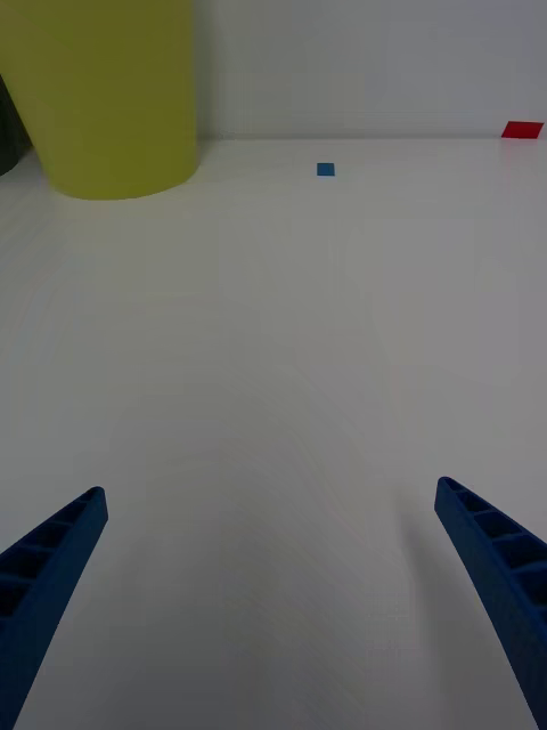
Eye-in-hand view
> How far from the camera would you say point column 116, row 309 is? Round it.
approximately 30 cm
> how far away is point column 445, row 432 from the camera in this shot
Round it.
approximately 22 cm
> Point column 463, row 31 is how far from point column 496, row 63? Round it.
approximately 5 cm
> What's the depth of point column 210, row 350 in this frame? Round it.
approximately 27 cm
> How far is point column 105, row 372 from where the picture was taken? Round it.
approximately 26 cm
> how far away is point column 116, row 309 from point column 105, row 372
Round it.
approximately 6 cm
